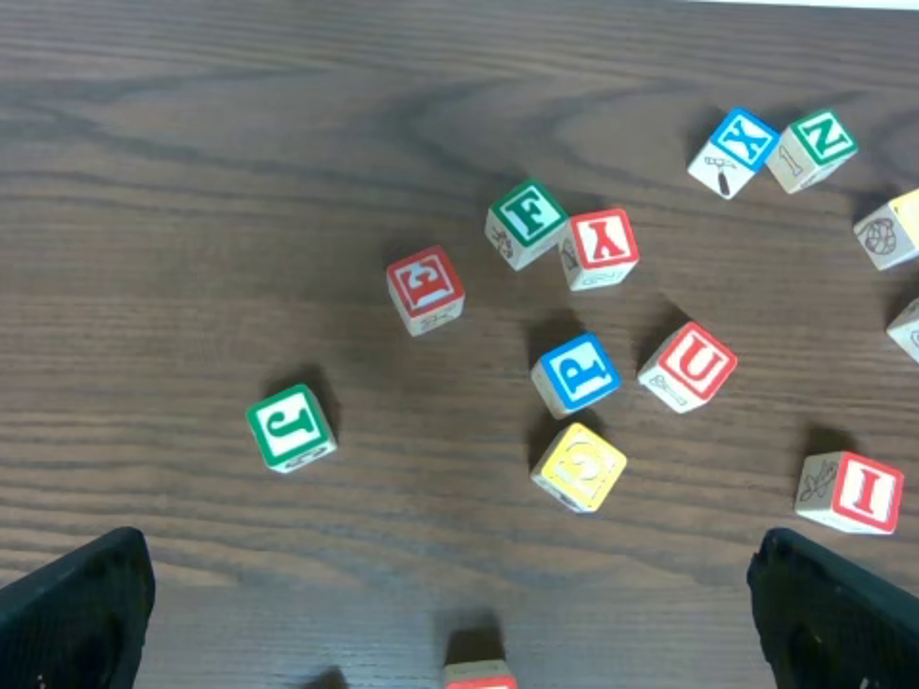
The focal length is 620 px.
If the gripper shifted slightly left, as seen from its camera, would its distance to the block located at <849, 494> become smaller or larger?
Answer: larger
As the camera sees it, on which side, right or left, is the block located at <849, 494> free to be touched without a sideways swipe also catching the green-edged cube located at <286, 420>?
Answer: right
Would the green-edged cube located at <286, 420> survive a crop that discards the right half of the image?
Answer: yes
